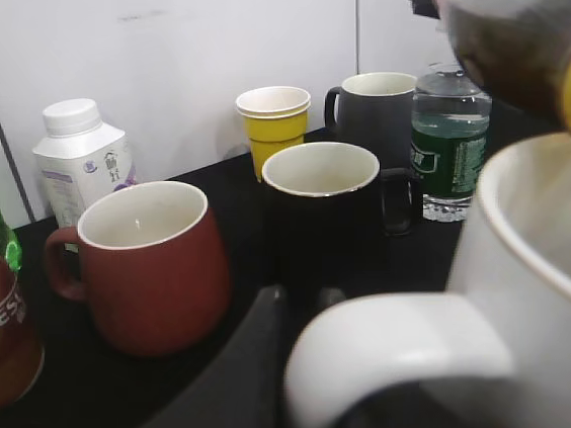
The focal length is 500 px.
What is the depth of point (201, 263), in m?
0.29
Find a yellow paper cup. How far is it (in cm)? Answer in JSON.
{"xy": [273, 122], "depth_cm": 46.1}
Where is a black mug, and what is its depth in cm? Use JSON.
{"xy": [326, 197], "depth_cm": 30.5}
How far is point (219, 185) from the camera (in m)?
0.50
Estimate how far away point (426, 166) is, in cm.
39.9
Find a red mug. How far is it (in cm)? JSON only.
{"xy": [152, 262], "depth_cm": 27.2}
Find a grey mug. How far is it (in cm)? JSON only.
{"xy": [370, 105], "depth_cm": 47.1}
